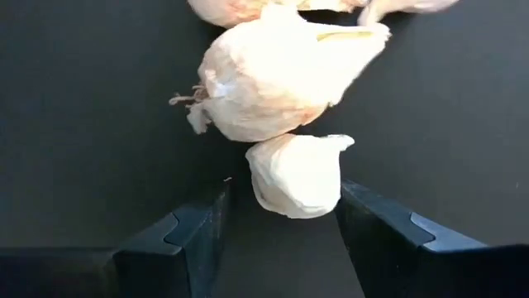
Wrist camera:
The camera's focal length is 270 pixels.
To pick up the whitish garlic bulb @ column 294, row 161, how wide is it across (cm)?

Around 2.9 cm.

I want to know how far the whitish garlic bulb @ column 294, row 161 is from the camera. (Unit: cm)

Around 8.4 cm.

